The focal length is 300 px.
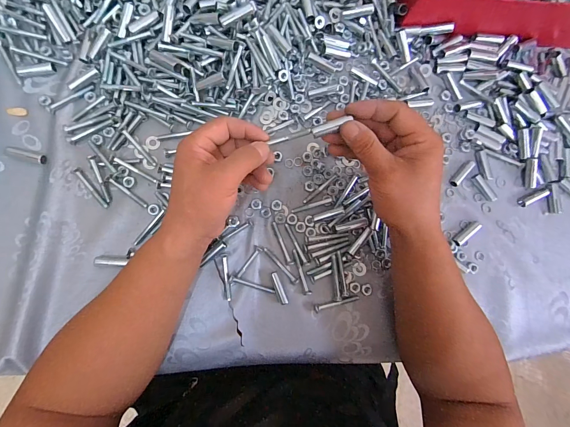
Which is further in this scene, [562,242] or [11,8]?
[562,242]

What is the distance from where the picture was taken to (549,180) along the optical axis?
391 mm

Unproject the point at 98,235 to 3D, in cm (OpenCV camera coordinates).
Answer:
(-21.7, 2.5, 34.6)

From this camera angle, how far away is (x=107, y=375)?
0.263 m

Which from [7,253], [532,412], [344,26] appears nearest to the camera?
[7,253]

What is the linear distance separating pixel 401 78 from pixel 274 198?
0.235 metres

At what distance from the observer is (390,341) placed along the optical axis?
1.196ft

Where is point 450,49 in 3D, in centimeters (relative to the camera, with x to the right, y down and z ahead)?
(21.6, -21.5, 38.9)

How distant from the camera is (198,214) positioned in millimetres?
260

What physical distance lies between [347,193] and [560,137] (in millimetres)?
308

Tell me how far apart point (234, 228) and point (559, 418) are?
166.1 centimetres

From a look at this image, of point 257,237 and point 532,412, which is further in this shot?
point 532,412

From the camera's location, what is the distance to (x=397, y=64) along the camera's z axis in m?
0.400

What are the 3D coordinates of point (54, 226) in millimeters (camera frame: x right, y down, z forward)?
(-260, 15, 337)

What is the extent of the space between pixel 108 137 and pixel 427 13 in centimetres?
42.1

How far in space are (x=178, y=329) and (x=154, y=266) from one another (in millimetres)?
117

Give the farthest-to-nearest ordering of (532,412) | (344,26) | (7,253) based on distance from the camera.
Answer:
(532,412) > (344,26) > (7,253)

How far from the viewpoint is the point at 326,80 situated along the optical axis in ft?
1.254

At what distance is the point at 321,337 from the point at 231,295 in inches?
4.72

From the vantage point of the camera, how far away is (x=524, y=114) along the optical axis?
0.394m

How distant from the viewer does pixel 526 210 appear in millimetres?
397

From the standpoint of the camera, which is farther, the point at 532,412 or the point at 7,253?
the point at 532,412

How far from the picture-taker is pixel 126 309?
0.268 metres
